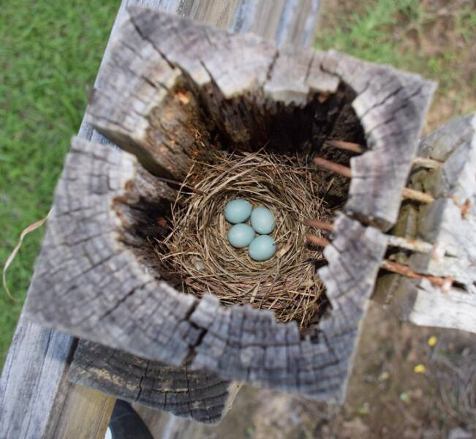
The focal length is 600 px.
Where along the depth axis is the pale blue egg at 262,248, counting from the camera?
Roughly 16.4 in

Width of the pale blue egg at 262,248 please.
Roughly 0.7 in

